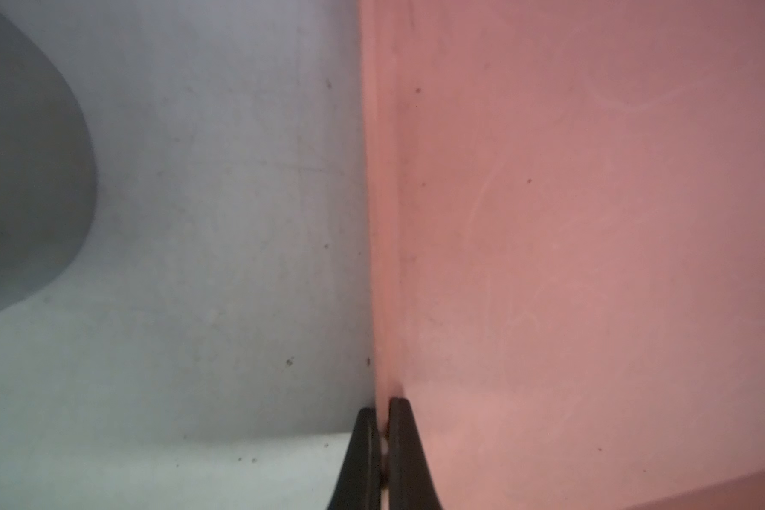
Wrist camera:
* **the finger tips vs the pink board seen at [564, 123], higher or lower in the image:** Lower.
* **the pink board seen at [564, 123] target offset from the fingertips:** 5.4 cm to the right, 8.2 cm up, 2.0 cm forward.
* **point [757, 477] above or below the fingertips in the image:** Below.
